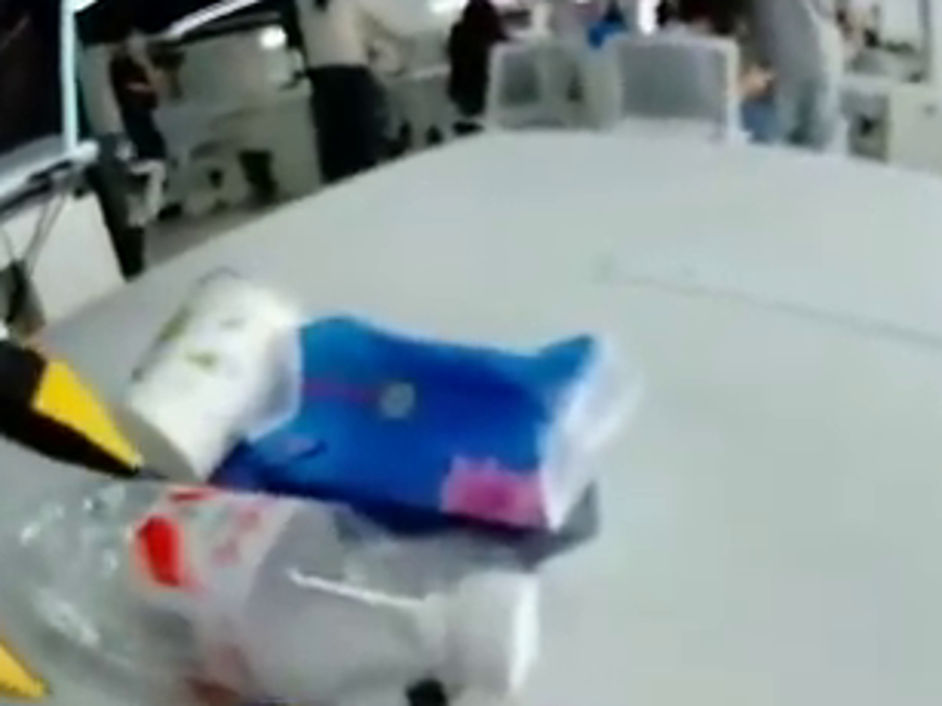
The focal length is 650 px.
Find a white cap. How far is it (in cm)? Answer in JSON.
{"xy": [492, 603], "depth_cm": 15.7}
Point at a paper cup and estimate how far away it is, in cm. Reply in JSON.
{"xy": [213, 382], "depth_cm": 25.5}
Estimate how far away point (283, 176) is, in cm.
427.7
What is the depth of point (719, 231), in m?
0.470
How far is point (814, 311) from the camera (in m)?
0.337
